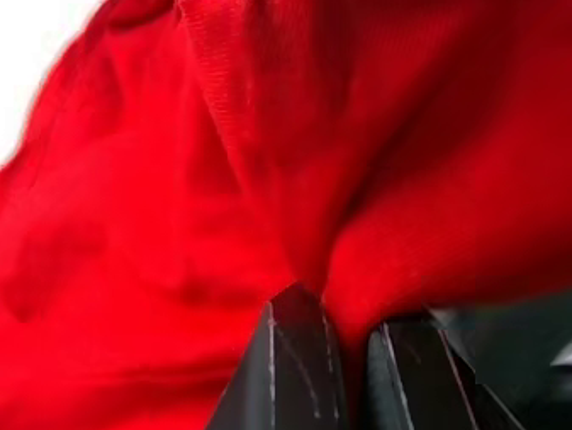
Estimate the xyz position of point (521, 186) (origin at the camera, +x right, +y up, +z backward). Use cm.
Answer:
(2.8, 0.3, -8.0)

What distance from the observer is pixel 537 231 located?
0.259 feet

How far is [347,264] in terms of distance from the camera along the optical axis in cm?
8.1

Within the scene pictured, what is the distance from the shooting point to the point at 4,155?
0.30 m

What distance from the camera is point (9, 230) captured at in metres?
0.21

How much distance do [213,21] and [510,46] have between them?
1.42 inches

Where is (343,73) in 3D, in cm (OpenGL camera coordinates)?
(0.7, 1.7, -8.2)

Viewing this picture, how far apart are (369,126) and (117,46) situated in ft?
0.69

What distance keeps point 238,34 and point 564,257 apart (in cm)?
4.7

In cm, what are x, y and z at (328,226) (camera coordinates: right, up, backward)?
(0.5, -0.2, -8.6)

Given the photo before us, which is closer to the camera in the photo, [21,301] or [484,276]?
[484,276]

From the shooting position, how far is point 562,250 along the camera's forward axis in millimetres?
80

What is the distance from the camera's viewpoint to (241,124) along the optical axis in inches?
3.40

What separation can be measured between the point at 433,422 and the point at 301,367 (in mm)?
14

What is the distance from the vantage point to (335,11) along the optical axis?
0.261ft

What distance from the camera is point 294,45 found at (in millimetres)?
81

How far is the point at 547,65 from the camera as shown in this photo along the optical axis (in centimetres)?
8.1

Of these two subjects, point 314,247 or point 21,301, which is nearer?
point 314,247
